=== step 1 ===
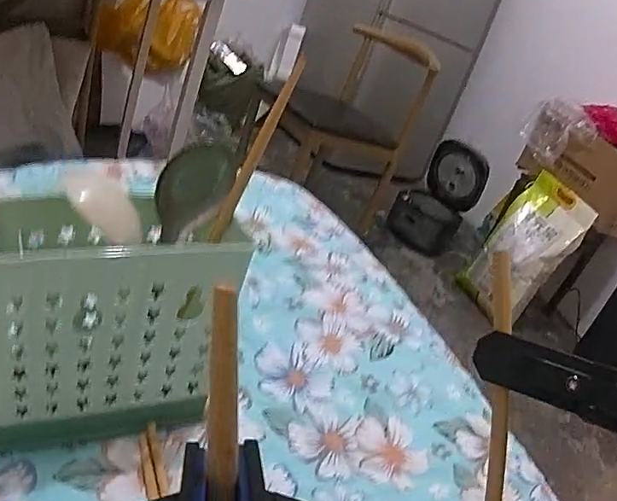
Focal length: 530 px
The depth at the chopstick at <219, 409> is 0.1 m.
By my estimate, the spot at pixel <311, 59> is 2.3 m from the camera.
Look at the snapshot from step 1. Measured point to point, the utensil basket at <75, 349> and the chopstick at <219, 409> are 0.2 m apart.
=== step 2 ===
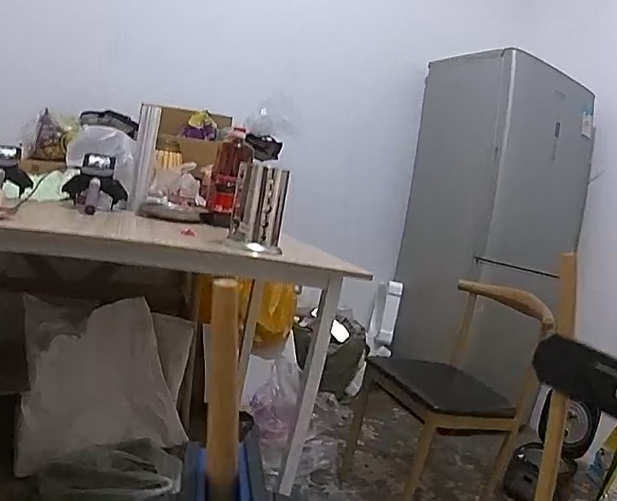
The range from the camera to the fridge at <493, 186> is 2.0 m.
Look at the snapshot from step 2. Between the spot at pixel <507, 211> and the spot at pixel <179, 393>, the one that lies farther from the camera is the spot at pixel <507, 211>.
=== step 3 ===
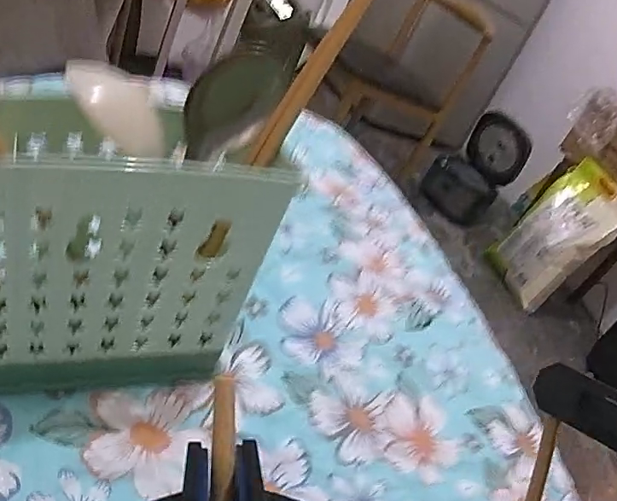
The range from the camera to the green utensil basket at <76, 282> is 0.2 m.
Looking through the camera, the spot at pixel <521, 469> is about 0.4 m away.
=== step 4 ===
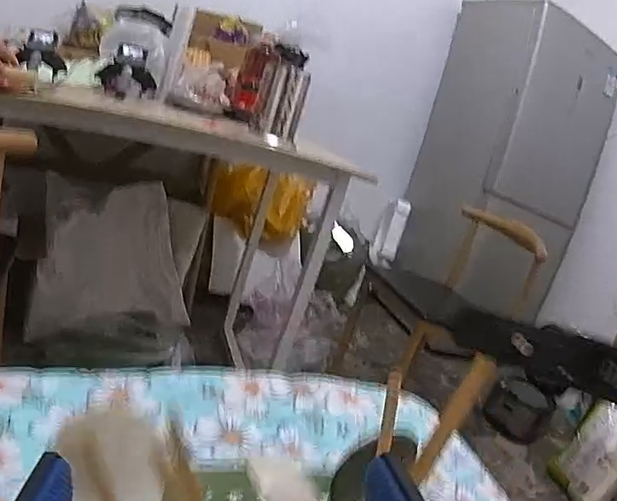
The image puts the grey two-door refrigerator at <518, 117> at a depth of 2.0 m.
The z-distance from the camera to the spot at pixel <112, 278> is 1.5 m.
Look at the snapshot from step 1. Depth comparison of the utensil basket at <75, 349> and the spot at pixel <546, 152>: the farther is the spot at pixel <546, 152>.
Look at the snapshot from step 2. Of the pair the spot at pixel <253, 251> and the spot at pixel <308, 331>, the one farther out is the spot at pixel <308, 331>.
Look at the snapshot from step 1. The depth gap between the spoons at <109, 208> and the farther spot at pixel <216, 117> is 1.5 m.
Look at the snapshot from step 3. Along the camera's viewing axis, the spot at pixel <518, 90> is 2.3 m out.
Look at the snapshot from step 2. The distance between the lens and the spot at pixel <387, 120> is 2.4 m.
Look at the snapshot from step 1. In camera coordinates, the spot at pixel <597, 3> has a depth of 1.8 m.
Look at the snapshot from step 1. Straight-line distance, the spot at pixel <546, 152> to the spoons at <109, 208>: 1.8 m.
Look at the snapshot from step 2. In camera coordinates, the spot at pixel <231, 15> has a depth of 2.1 m.
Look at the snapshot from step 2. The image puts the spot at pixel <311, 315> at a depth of 2.2 m.
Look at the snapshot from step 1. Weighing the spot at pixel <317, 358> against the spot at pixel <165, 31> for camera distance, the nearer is the spot at pixel <317, 358>.
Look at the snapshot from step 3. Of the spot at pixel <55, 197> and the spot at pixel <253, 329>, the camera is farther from the spot at pixel <253, 329>.
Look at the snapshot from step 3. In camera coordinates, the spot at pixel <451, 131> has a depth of 2.4 m.
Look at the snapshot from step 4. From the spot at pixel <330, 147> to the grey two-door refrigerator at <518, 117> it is 0.9 m.
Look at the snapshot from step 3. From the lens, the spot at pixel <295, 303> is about 0.4 m away.
